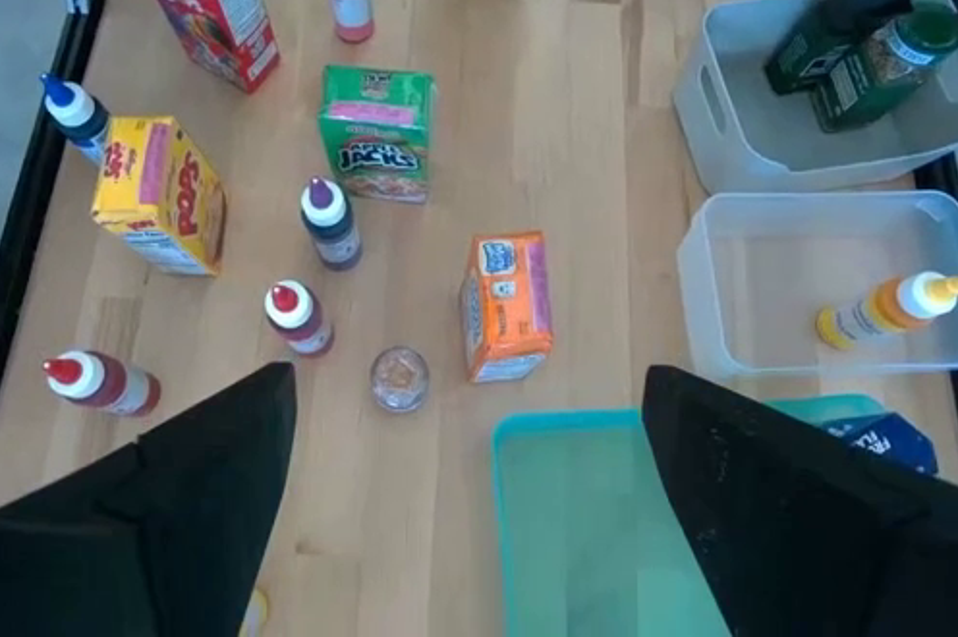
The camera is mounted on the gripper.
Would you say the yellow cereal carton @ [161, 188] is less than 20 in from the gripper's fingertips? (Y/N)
Y
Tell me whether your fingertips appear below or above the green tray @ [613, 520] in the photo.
above
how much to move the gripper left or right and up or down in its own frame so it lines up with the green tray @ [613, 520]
5.0 in right and 9.9 in down
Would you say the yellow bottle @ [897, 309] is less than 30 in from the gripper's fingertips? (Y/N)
Y
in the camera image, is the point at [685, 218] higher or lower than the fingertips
higher
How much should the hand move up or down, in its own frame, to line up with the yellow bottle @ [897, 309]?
4.0 in down
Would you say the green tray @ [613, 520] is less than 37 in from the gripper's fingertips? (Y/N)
Y
